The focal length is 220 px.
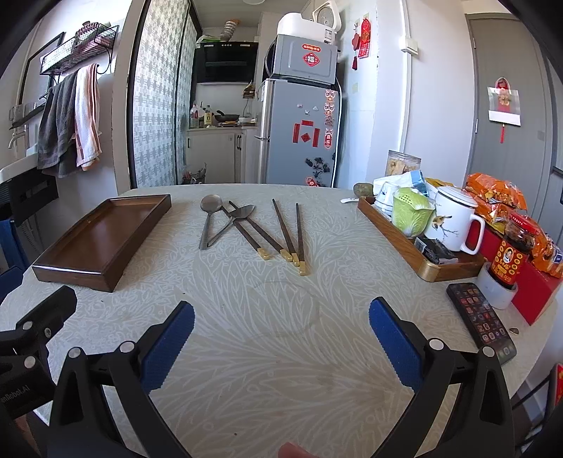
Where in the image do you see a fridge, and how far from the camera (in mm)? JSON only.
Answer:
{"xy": [299, 134], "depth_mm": 998}

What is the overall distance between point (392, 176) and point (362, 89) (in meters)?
0.650

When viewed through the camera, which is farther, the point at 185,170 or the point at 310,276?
the point at 185,170

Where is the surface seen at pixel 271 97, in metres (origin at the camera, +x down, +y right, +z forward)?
(-0.672, -0.043, 0.882)

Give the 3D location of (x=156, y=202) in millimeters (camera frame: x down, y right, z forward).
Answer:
(-79, -277, 419)

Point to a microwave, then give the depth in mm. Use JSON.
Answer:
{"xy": [304, 60], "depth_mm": 799}

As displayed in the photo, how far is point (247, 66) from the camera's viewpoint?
79.00 inches

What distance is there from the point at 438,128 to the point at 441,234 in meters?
0.973

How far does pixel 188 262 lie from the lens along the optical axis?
0.885ft

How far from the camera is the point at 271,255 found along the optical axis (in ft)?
0.983

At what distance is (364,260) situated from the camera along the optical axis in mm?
302

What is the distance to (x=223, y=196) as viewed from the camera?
51.2 centimetres

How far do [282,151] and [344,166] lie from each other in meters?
0.352

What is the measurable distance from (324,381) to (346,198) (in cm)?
50.2

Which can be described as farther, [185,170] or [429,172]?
[185,170]

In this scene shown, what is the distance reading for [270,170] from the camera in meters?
1.065

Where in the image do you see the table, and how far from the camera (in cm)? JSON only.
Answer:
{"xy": [282, 310], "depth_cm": 21.2}

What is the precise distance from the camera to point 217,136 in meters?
2.074

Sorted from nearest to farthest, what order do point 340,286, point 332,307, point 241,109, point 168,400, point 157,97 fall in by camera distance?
point 168,400 < point 332,307 < point 340,286 < point 157,97 < point 241,109

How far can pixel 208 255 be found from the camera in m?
0.289
